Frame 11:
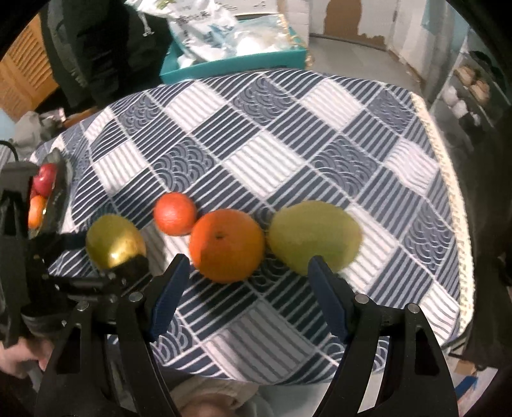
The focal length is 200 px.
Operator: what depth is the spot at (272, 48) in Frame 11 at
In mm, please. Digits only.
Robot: 355
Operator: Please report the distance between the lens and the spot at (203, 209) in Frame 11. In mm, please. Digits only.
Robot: 220
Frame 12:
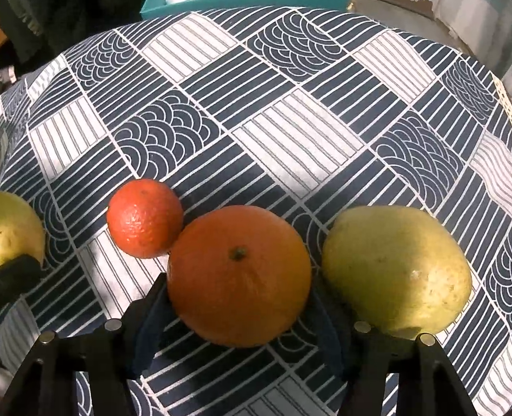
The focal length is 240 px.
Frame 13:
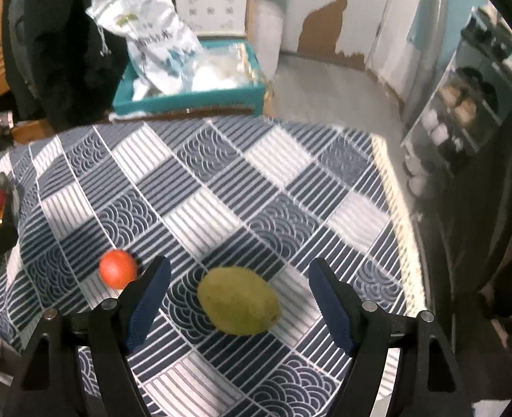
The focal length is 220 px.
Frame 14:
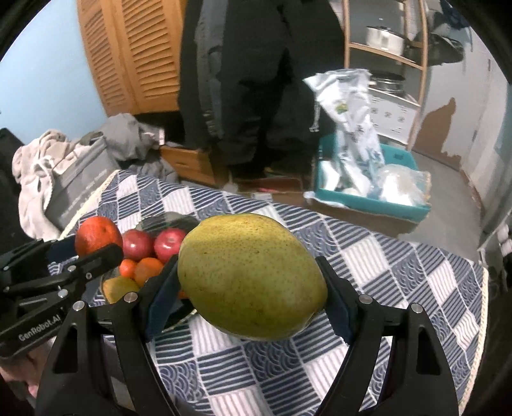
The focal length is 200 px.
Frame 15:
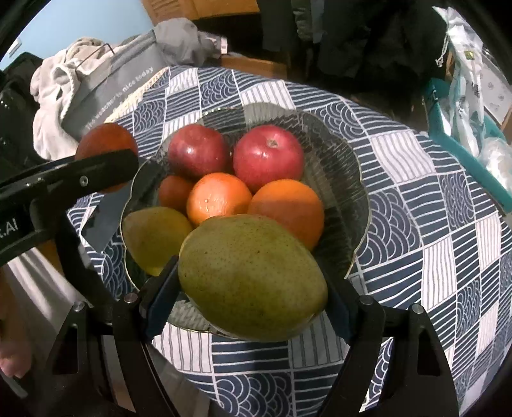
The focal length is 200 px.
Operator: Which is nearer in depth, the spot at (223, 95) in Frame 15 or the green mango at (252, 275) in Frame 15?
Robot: green mango at (252, 275) in Frame 15
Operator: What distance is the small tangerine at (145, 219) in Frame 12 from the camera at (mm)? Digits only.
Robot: 111
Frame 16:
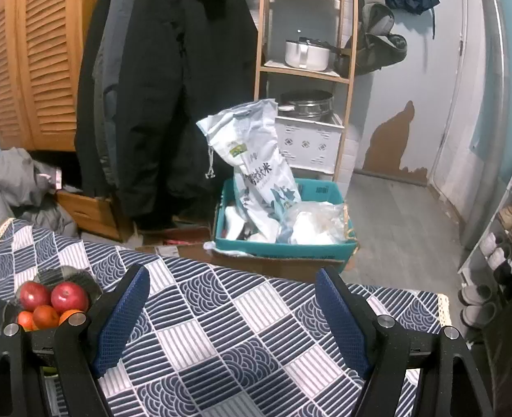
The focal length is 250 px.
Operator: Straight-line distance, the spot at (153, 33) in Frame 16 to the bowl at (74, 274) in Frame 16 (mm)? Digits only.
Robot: 576
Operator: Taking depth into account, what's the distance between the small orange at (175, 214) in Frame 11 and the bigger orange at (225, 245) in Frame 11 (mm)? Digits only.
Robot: 65
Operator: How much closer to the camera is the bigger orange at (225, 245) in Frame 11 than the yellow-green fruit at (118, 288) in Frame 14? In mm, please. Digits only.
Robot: 108
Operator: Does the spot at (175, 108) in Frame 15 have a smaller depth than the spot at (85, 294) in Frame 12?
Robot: nope
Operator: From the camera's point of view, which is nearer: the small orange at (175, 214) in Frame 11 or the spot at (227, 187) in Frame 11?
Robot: small orange at (175, 214) in Frame 11
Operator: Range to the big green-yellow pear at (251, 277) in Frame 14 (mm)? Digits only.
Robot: 76
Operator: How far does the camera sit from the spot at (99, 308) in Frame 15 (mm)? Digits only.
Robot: 61
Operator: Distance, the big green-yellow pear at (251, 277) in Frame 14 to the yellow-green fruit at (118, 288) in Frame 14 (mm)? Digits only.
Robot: 298
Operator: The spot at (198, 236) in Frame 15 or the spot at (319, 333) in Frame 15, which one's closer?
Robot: spot at (198, 236) in Frame 15
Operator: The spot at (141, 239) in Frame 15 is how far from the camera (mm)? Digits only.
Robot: 146
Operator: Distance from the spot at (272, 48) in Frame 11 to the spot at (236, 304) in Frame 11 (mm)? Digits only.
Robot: 506
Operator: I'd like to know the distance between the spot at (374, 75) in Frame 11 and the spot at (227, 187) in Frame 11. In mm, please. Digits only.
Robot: 1252
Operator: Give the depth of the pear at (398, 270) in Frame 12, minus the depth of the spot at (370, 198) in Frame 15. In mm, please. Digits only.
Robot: -92
